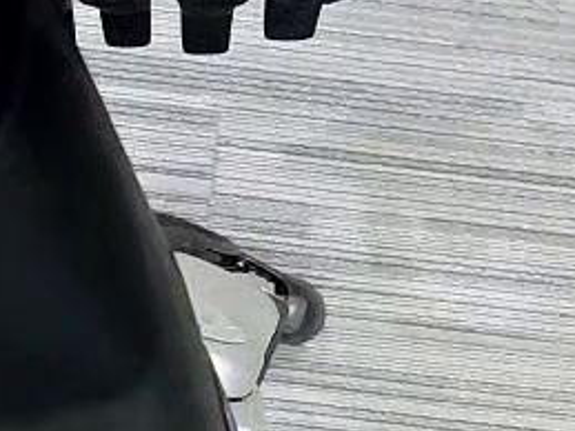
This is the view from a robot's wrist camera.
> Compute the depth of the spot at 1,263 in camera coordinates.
58mm.
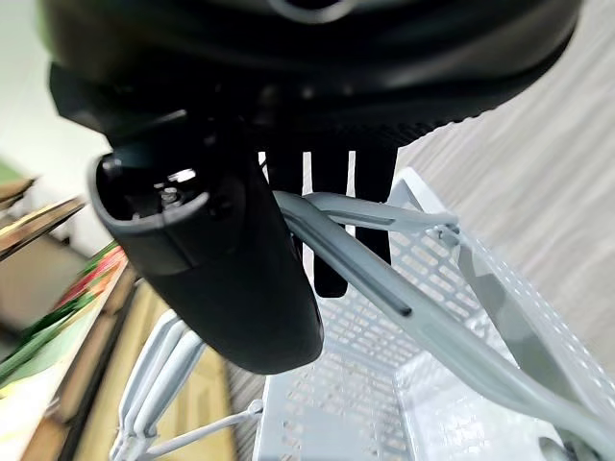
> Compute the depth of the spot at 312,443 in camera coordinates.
277mm.
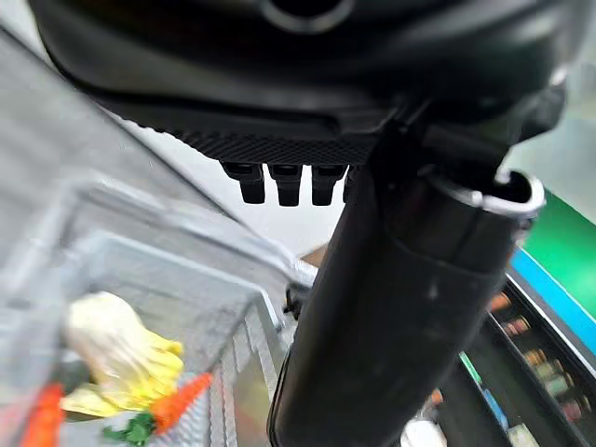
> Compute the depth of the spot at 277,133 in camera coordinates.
62mm.
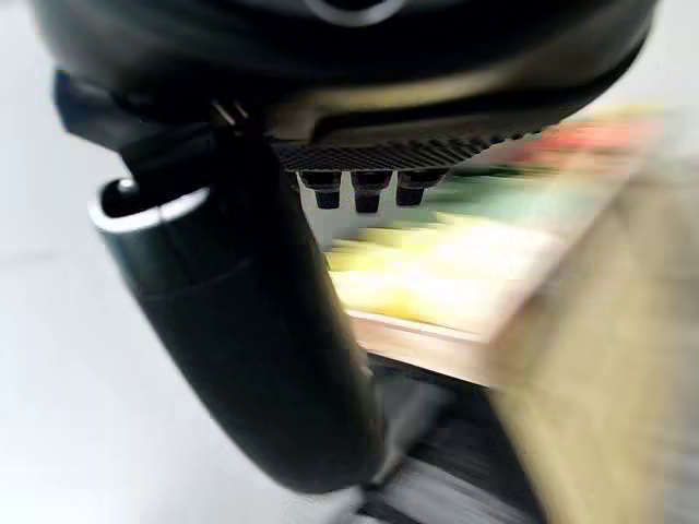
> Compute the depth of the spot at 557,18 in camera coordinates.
45mm.
